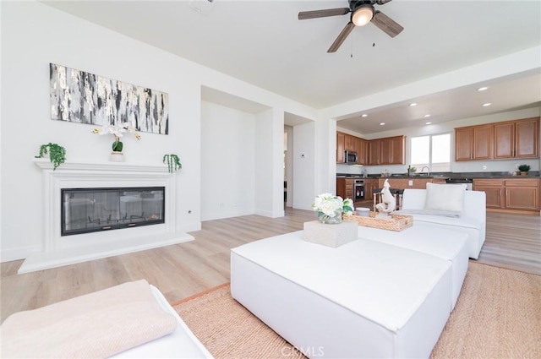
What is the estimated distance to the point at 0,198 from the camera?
2.11 metres

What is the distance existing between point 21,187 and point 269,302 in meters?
2.87

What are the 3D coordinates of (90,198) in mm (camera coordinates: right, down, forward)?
(-2219, 240, 2578)

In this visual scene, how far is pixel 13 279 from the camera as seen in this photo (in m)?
1.78

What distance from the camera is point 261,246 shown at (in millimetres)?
1489

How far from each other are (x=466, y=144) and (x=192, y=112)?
7.33 meters

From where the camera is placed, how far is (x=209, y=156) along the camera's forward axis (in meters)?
4.35

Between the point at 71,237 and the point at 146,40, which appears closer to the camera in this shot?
the point at 71,237

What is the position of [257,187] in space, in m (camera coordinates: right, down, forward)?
(-0.31, 0.18, 4.98)

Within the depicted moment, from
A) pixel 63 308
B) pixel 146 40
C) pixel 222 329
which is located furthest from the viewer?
pixel 146 40

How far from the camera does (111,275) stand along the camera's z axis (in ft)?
6.15

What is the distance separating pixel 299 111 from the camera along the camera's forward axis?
5172mm

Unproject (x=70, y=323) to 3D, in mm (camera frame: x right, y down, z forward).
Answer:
(-620, 446, 647)

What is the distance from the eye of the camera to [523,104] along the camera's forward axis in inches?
191

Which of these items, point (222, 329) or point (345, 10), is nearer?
point (222, 329)

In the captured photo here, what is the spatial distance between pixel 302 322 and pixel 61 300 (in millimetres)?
1738

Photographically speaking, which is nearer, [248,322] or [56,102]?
[248,322]

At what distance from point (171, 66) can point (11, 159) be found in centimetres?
220

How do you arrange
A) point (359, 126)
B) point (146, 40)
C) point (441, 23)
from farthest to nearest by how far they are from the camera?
1. point (359, 126)
2. point (146, 40)
3. point (441, 23)

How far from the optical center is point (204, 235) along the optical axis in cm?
315

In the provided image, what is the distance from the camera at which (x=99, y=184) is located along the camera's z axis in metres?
2.60

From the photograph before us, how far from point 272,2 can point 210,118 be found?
254cm

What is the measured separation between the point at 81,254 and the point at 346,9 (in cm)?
371
